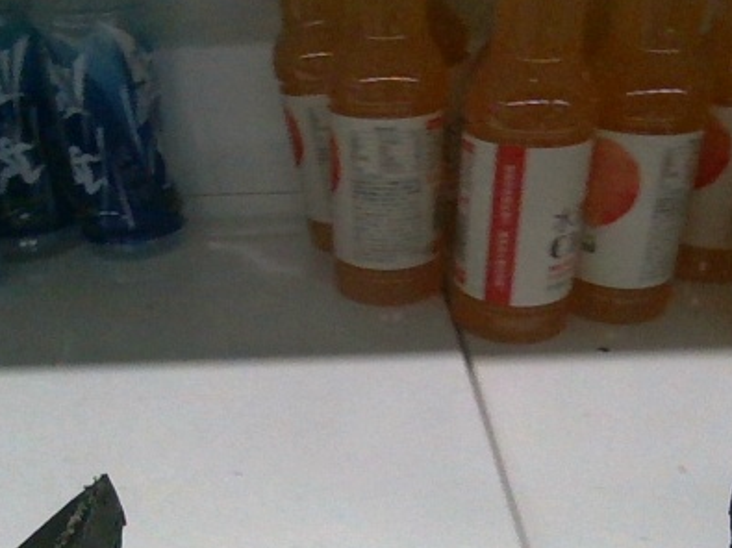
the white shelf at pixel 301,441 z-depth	12.6 inches.
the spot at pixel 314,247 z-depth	19.9 inches.
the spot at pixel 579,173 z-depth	14.3 inches.
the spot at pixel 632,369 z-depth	14.7 inches.
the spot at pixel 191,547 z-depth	10.2 inches.
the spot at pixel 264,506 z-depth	11.0 inches.
